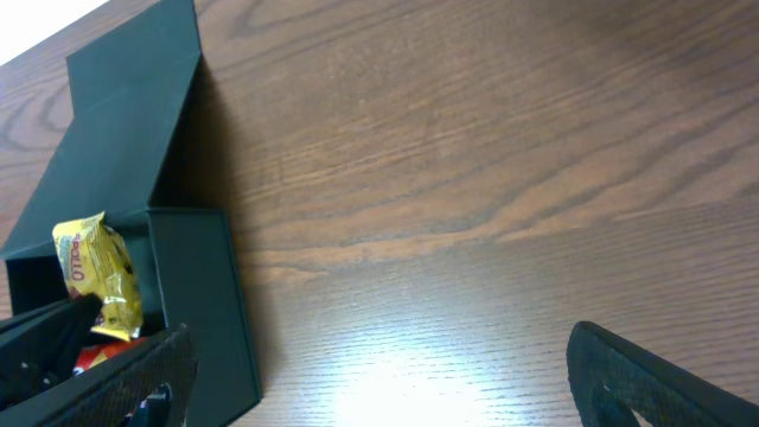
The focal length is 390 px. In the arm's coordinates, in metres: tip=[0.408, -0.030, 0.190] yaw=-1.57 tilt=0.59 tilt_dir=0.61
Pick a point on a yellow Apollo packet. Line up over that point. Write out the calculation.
Yellow Apollo packet: at (90, 248)
Where the gripper would land: (475, 272)
Error right in the image ≈ -0.287 m
Error up in the image ≈ 0.014 m
Image right, in the arm's axes = (cos(yaw), sin(yaw)) = (cos(-1.57), sin(-1.57)) = (0.001, -1.000)
Image up, in the arm's axes = (-sin(yaw), cos(yaw)) = (1.000, 0.001)
Move = error right × image right + error up × image up = -0.287 × (0.001, -1.000) + 0.014 × (1.000, 0.001) = (0.014, 0.287) m
Target = tip + move = (0.408, -0.030) + (0.014, 0.287) = (0.422, 0.257) m
Distance to move = √(0.014² + 0.287²) = 0.287 m
Lined up already (within 0.02 m)? 0.287 ≥ 0.02, so no
